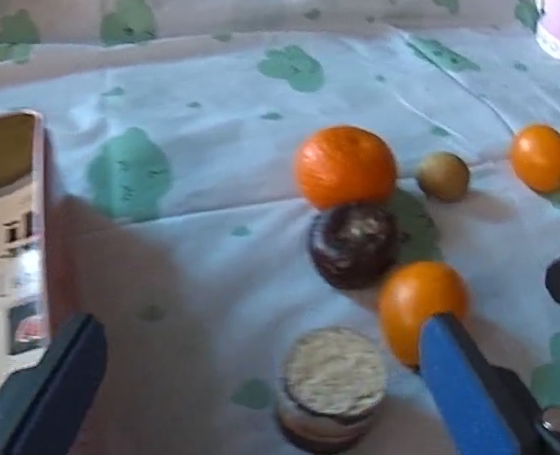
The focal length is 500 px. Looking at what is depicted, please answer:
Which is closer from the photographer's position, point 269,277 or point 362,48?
point 269,277

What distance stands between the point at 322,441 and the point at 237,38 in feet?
0.977

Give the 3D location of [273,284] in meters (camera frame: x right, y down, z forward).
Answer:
(-0.002, 0.023, 0.201)

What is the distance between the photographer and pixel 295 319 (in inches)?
7.44

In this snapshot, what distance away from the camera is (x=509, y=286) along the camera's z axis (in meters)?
0.205

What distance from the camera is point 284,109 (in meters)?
0.295

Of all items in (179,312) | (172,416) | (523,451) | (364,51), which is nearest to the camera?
(523,451)

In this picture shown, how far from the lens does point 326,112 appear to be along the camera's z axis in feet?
0.969

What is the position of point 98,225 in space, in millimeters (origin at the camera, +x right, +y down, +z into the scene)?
(-82, 0, 217)

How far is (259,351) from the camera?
17.8 cm

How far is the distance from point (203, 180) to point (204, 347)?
0.093 metres

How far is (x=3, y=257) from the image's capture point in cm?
19.5

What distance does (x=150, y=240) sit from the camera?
212 mm

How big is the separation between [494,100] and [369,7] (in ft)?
0.476

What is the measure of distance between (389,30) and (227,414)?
0.346m

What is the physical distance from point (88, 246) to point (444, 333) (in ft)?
0.524

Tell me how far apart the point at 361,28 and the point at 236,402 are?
1.083 feet

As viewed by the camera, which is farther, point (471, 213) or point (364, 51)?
point (364, 51)

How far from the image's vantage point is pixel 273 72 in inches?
12.90

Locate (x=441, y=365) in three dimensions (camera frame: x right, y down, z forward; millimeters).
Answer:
(36, 31, 103)

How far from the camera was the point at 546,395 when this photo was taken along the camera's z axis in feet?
0.542

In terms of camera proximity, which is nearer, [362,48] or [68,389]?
[68,389]

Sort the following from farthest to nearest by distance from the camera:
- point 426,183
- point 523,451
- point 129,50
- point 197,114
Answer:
point 129,50
point 197,114
point 426,183
point 523,451
